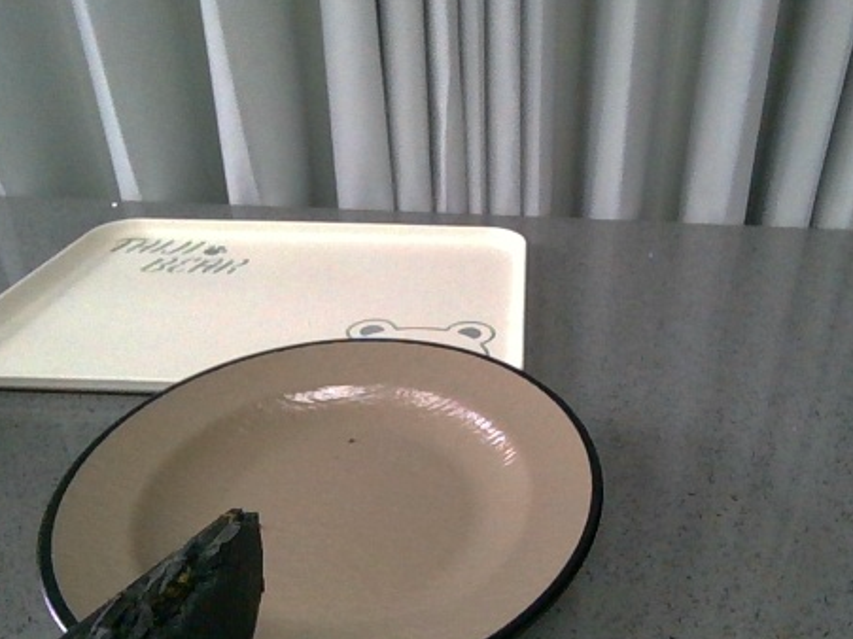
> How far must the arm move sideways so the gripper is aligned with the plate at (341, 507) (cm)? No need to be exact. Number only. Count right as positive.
-7
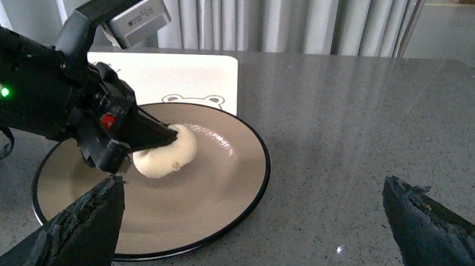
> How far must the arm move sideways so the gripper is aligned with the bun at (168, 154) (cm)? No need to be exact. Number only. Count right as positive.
-6
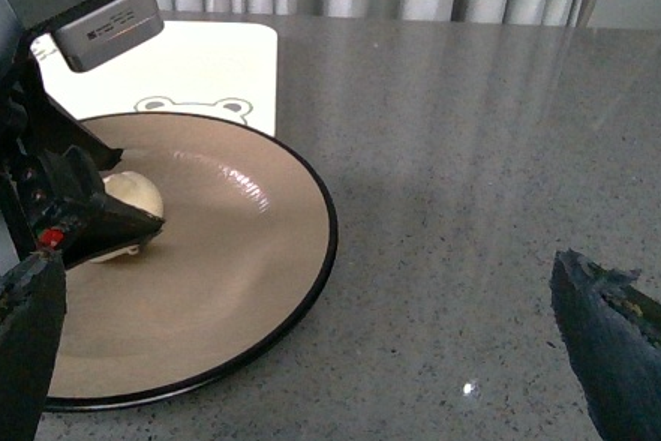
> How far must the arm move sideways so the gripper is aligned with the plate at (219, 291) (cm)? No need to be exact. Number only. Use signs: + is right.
-2
